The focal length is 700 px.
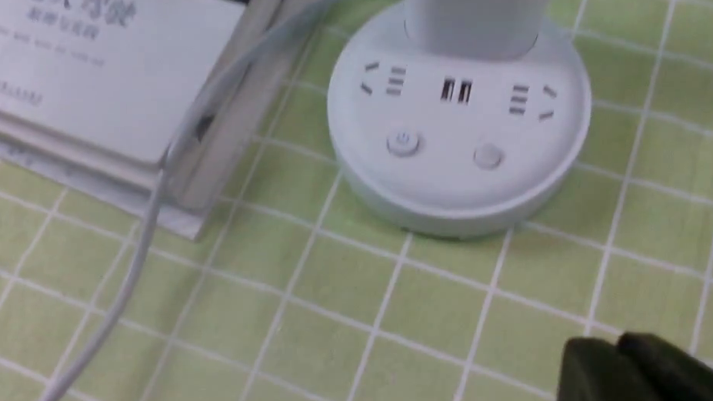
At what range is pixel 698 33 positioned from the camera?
15.81 inches

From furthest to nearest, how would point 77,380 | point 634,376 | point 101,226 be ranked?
point 101,226 > point 77,380 > point 634,376

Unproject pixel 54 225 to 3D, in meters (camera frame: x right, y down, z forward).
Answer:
(-0.164, 0.013, 0.381)

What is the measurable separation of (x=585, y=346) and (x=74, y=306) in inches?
12.45

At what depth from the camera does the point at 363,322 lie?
0.349 metres

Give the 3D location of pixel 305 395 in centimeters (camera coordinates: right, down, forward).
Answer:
(-2.4, 9.4, 33.6)

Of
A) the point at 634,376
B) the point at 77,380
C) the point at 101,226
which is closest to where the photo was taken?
the point at 634,376

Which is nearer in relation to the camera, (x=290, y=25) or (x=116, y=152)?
(x=116, y=152)

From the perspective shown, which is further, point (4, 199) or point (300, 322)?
point (4, 199)

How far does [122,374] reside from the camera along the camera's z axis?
1.136 ft

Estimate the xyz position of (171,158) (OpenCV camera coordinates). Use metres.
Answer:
(-0.093, -0.021, 0.352)

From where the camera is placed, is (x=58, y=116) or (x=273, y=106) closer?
(x=58, y=116)

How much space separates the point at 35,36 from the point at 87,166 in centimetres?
8.6

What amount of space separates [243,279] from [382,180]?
8.9 centimetres

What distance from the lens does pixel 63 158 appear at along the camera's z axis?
369mm

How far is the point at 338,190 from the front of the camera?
0.378m

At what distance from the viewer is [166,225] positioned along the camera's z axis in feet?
1.226

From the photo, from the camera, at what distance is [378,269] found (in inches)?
14.16

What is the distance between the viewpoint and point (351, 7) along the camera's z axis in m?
0.428

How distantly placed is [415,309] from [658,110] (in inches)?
6.87

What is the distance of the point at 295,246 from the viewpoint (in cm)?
36.7

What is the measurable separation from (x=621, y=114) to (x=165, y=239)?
25.7 cm

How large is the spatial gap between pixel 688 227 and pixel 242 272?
0.230 m
